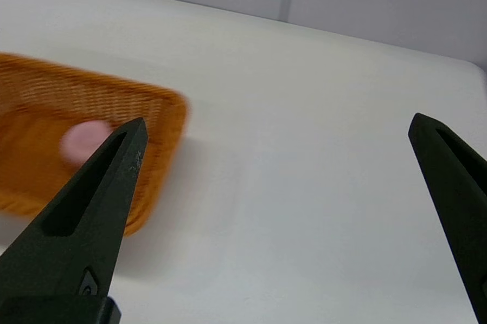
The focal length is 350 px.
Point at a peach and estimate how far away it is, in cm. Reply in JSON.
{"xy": [82, 140], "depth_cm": 41.2}
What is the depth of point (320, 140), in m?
0.492
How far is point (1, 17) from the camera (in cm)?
58.7
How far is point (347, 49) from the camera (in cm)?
61.2
